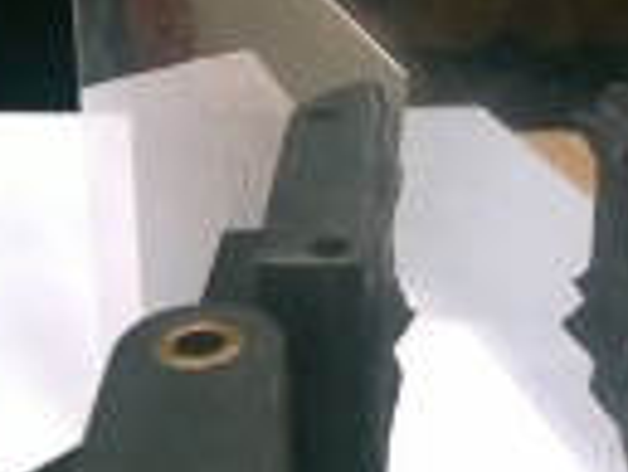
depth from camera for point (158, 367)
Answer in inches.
2.8 inches

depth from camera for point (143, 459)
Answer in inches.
2.5 inches

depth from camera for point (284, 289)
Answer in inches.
3.2 inches

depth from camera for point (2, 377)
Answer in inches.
16.9 inches

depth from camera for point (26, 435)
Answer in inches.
15.9 inches

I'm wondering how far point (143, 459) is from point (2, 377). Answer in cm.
38.5 centimeters

